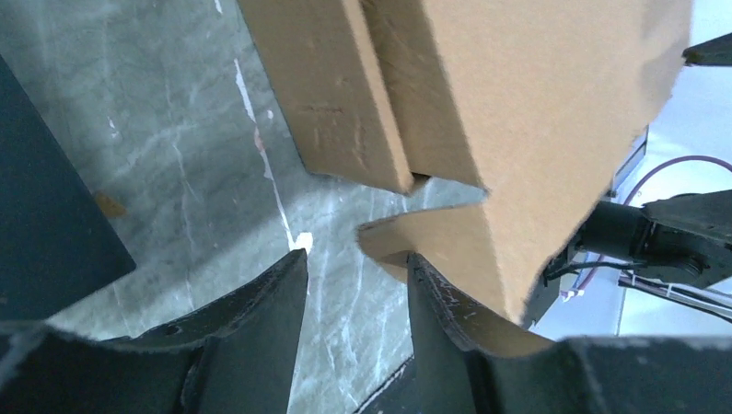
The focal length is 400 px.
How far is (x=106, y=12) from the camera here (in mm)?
124

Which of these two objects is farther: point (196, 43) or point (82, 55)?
point (196, 43)

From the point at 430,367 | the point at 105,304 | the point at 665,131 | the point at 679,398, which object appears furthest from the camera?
the point at 665,131

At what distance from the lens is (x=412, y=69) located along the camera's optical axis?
0.385 ft

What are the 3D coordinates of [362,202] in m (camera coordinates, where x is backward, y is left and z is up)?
(-0.219, 0.002, 0.002)

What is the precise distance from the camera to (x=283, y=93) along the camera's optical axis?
0.534 feet

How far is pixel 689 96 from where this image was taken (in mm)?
580

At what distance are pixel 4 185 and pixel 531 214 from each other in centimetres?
16.1

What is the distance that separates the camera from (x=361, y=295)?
0.235 metres

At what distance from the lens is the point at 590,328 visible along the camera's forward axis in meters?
0.648

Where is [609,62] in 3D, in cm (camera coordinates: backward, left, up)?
(-18.4, -11.4, 6.8)

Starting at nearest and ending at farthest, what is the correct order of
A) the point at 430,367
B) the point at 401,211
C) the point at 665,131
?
the point at 430,367, the point at 401,211, the point at 665,131

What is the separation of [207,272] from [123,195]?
0.148ft

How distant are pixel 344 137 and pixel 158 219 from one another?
75 mm

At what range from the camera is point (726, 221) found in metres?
0.216

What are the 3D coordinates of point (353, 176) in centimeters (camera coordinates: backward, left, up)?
(-15.9, 0.5, 1.2)

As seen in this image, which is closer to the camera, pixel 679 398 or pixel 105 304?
pixel 679 398

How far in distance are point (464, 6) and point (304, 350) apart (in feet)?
0.584

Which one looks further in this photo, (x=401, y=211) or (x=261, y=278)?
(x=401, y=211)

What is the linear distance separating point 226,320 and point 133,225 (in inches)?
3.22

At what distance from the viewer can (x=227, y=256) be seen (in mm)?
170

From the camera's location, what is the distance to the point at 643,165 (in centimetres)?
66.2

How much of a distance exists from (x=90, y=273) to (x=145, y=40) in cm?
7.7
